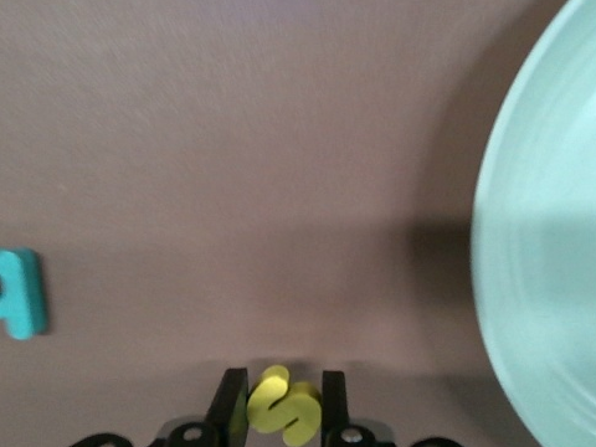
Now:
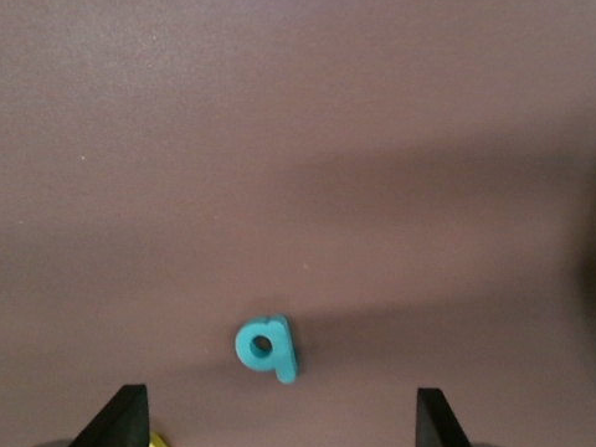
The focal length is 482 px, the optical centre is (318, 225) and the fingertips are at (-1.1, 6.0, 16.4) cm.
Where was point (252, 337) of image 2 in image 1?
out of view
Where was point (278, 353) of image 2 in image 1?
[12, 298]
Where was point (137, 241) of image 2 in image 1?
out of view
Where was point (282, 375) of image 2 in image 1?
[13, 329]
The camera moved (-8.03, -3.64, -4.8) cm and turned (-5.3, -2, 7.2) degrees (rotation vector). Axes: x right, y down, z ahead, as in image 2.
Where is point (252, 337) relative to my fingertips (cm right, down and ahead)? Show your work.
Same point in image 1: out of view, so can't triangulate
Depth ≈ 21.8 cm
Right of the camera = (x − centre x) × depth / focal length = (252 − 318) × 21.8 / 482 = -3.0 cm
Down from the camera = (y − centre y) × depth / focal length = (337 − 225) × 21.8 / 482 = 5.1 cm
Offset = (right, down, depth) − fingertips = (-3.0, 5.1, 21.8) − (-1.1, 6.0, 16.4) = (-1.9, -0.9, 5.4) cm
If I closed now, would that point be between the fingertips? no
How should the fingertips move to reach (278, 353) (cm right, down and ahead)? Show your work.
Same point in image 1: (12, 298)
Lens distortion: small
Without the rotation = (12, 298) rotated by (5.3, 2, -7.2) degrees = (47, 287)
Shift in x = 47 − 278 = -231 px
Pixels from centre = 47 − 318 = -271 px
Depth = (focal length × move right − pixels from centre × move ahead) / shift = (482 × (-8.03) − (-271) × (-4.8)) / (-231) = (-3870.46 − 1300.8) / (-231) = -5171.26 / (-231) = 22.4 cm
Right of the camera = (x − centre x) × depth / focal length = (278 − 318) × 22.4 / 482 = -1.9 cm
Down from the camera = (y − centre y) × depth / focal length = (353 − 225) × 22.4 / 482 = 5.9 cm
Offset = (right, down, depth) − fingertips = (-1.9, 5.9, 22.4) − (-1.1, 6.0, 16.4) = (-0.8, -0.1, 6.0) cm
If I closed now, would that point be between the fingertips? no
